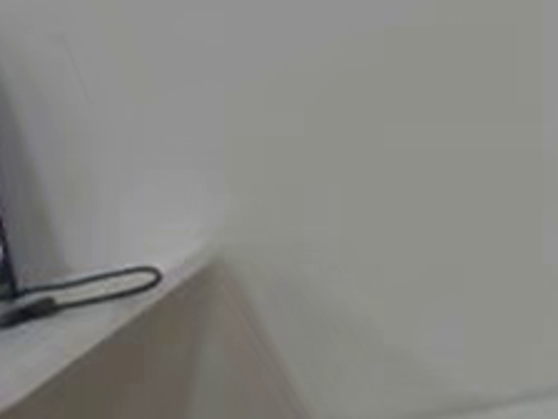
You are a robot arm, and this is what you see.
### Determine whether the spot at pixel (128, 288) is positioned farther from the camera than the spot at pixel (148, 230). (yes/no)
no

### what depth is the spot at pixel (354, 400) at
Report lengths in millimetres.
738 millimetres

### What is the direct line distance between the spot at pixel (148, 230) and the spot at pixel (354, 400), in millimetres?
246 millimetres

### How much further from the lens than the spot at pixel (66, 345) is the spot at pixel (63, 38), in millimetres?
257 millimetres

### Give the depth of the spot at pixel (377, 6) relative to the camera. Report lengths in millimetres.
682 millimetres

